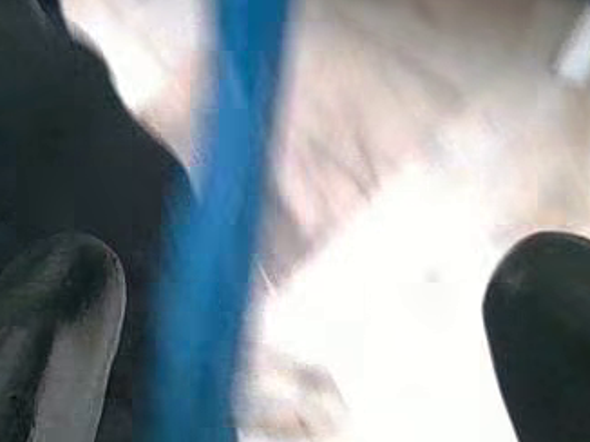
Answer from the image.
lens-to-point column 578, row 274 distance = 0.086 metres
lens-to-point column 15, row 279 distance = 0.083 metres
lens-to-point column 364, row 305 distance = 0.793 metres
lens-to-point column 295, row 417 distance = 0.736 metres
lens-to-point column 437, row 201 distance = 0.853 metres
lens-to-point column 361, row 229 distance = 0.835 metres
